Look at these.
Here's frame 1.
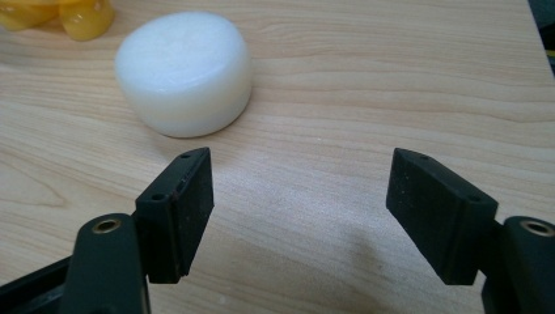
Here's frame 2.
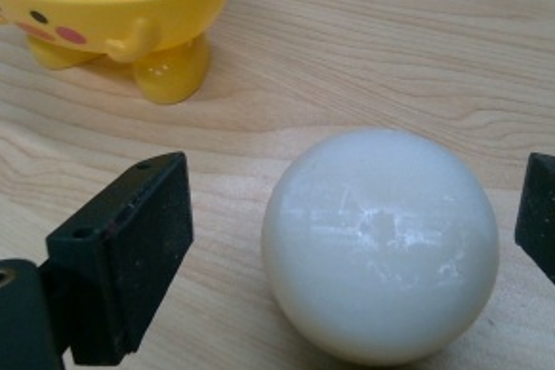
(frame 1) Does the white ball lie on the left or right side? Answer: left
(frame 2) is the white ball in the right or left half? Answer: right
